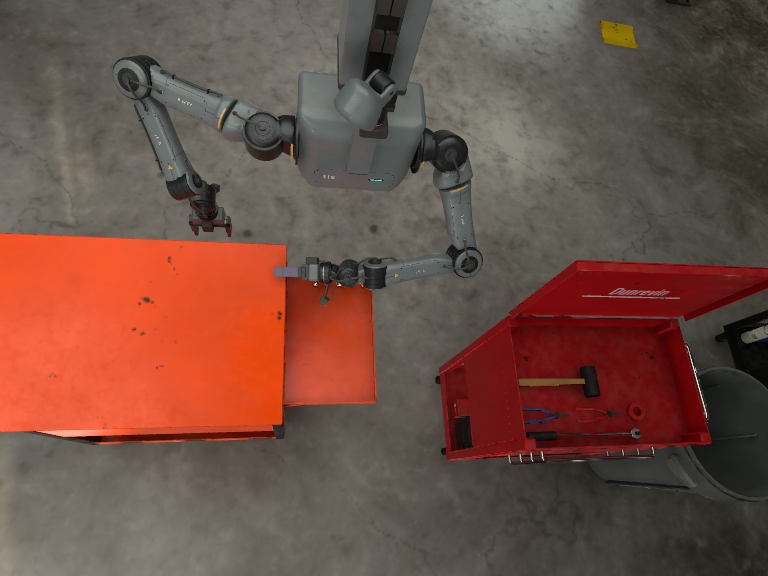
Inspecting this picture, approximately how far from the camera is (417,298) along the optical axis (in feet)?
9.352

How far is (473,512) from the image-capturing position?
2.470m

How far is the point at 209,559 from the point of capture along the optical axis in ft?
7.187

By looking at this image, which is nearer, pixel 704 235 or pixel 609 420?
pixel 609 420

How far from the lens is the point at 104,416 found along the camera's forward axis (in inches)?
54.25

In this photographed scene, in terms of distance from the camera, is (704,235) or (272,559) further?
(704,235)

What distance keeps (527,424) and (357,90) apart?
132.2cm

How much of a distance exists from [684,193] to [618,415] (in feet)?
8.127

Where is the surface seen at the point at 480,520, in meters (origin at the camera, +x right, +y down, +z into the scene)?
(0.490, 1.180, 2.463)

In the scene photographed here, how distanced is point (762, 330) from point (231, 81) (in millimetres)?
3612

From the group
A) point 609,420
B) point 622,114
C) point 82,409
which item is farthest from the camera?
point 622,114

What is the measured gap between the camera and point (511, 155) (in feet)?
11.092

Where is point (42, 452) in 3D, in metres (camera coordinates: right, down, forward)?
(-1.566, 0.754, 2.224)

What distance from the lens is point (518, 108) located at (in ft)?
11.670

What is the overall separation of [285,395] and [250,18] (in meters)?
2.965

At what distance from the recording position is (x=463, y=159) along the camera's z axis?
4.325ft

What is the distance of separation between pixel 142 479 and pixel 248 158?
186.3 centimetres

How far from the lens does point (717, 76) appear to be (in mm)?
4113

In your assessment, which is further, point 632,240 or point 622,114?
point 622,114

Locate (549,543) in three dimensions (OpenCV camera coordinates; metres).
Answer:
(0.847, 1.308, 2.483)

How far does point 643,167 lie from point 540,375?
2.513 meters

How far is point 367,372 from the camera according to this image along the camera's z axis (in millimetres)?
1637

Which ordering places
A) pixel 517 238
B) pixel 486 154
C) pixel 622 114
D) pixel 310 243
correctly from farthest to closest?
pixel 622 114
pixel 486 154
pixel 517 238
pixel 310 243
